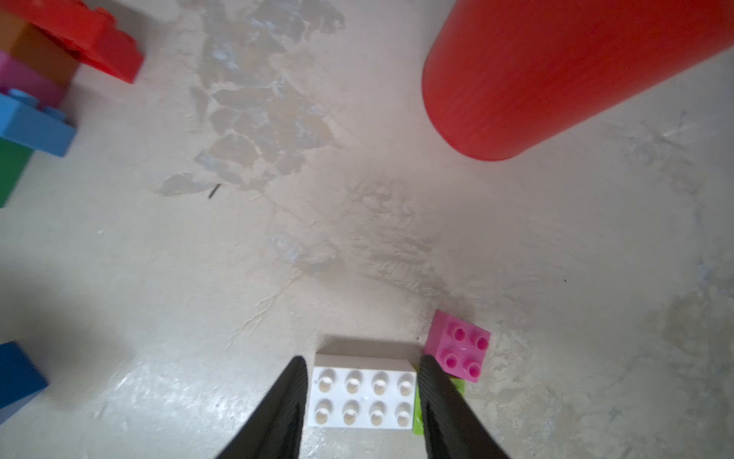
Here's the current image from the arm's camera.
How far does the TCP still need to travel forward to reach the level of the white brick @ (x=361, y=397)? 3.4 cm
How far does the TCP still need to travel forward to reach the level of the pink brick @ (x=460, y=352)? 5.3 cm
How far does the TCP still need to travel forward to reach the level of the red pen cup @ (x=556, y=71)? 7.1 cm
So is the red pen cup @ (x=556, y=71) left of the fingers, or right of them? right
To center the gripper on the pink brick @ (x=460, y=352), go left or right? right
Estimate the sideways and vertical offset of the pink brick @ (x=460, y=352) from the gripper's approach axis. right by 6.2 cm, down by 5.4 cm
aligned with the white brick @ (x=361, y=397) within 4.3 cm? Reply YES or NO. NO
